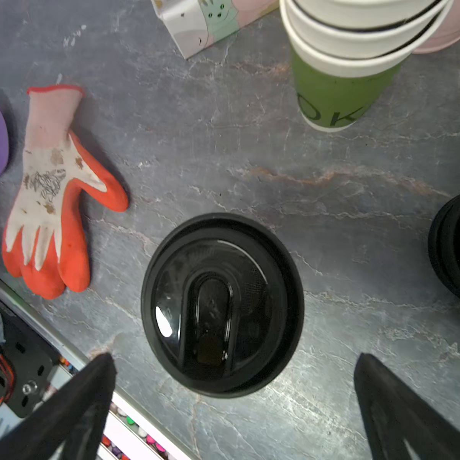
Query: Is it false or true that the lid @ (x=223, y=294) lies on the side of the glove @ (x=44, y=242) opposite the left?
Result: true
Query: To drop the glove out of the shot soonest, which way should the camera pan, right or left?
Result: right
Query: Moving straight from the camera at a steady speed, which of the lid or the glove would be reached sooner?
Result: the lid
Query: If something moved straight from the lens to each object at the same pace, which trip, to the glove or the lid, would be quicker?
Result: the lid
